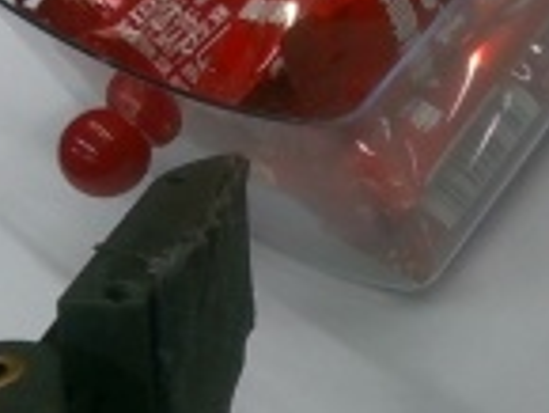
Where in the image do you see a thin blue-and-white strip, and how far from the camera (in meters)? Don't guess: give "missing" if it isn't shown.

missing

Give me the depth of the surface at (9, 335).

The surface at (9, 335) sits 0.184m from the camera.

Compared with the surface at (342, 217), is the surface at (115, 270) farther from the camera?

No.

